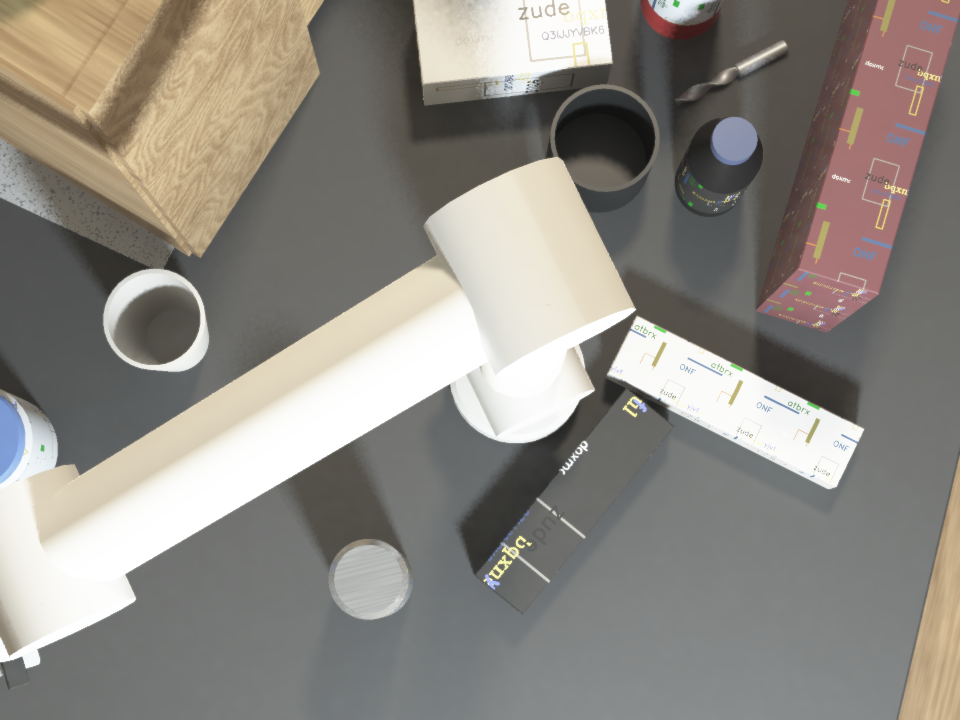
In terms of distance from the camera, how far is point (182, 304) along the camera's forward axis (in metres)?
1.537

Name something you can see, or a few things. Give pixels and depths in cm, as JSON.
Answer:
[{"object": "bottle", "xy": [718, 166], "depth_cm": 144.6}]

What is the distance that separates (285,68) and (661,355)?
0.334m

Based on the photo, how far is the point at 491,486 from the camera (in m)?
1.549

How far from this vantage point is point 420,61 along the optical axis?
1.516m

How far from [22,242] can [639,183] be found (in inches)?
17.85

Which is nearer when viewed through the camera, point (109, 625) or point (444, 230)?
point (444, 230)

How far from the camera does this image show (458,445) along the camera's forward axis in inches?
61.10

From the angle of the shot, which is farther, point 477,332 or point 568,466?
point 568,466

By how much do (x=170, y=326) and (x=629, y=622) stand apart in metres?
0.396

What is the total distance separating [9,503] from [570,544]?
496 millimetres

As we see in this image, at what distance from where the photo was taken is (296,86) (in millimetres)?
1529

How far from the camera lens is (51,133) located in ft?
4.226

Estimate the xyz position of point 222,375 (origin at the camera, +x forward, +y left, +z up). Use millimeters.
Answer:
(1556, 188, -11)

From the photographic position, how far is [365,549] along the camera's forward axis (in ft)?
4.624

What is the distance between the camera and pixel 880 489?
155.1 centimetres

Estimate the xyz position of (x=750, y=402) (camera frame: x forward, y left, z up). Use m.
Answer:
(1.523, -0.193, -0.030)

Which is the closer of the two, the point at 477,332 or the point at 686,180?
the point at 477,332
